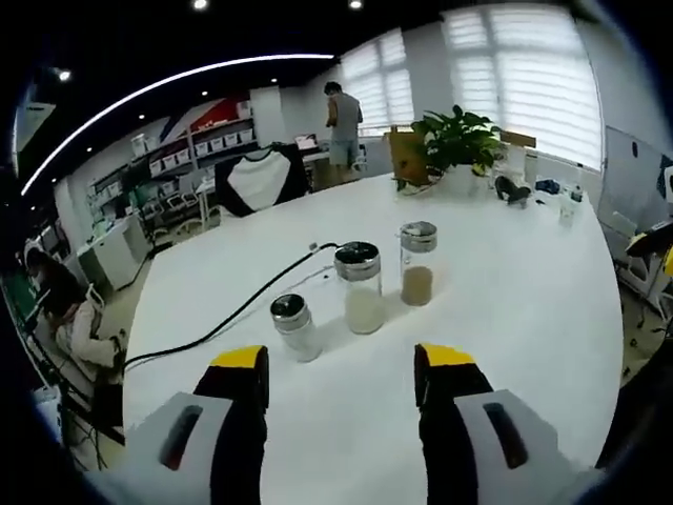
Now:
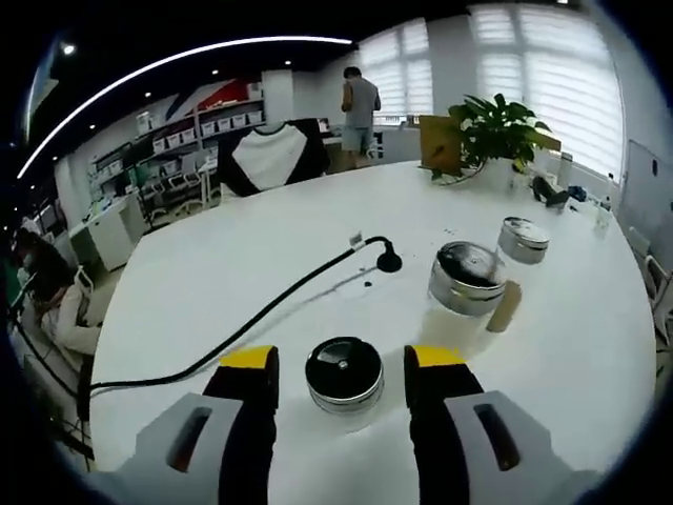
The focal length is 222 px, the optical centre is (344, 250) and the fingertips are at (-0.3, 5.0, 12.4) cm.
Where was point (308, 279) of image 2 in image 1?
[282, 275]
